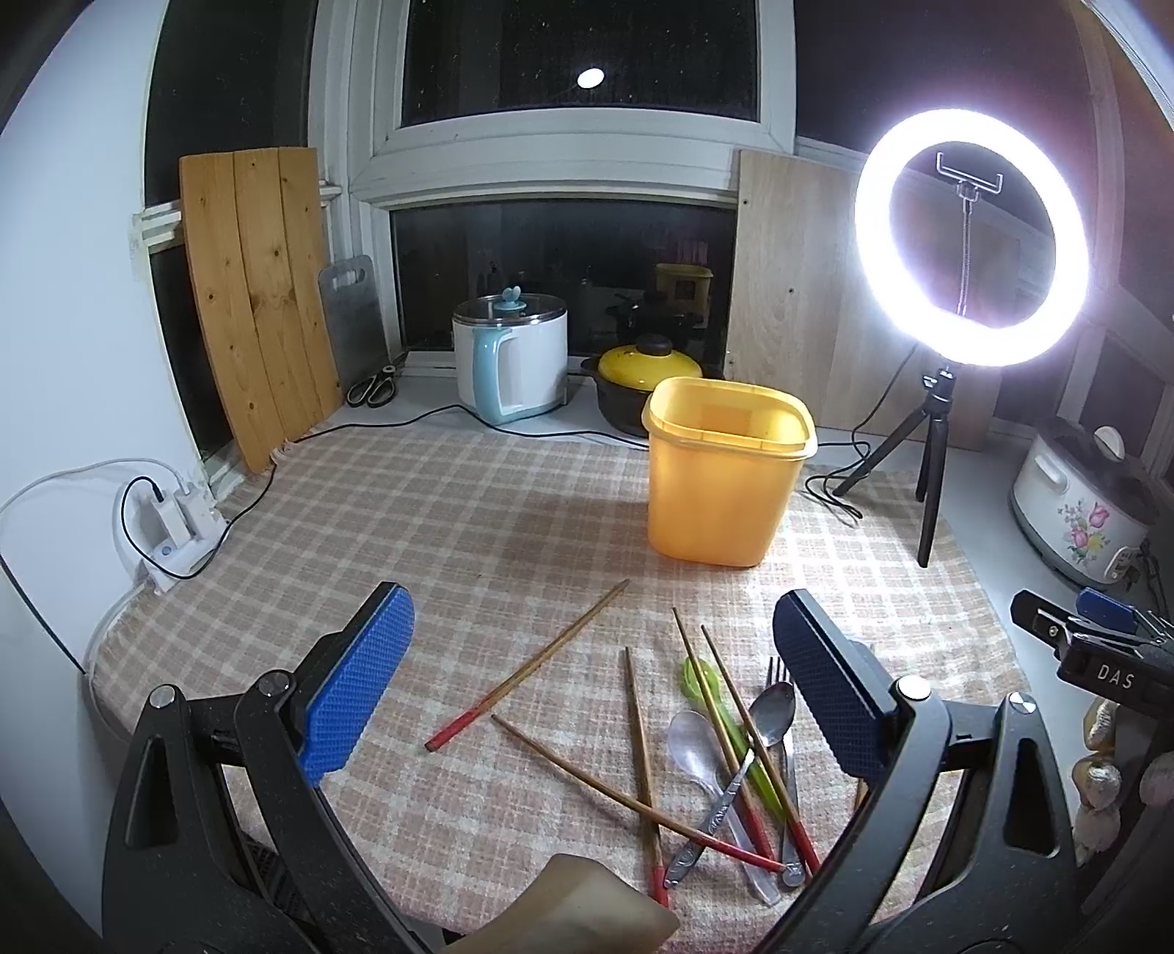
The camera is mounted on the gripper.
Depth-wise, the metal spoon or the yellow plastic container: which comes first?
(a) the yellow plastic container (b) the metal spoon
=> b
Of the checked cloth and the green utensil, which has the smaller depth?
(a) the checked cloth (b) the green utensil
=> b
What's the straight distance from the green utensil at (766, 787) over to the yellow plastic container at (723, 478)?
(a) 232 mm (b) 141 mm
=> a
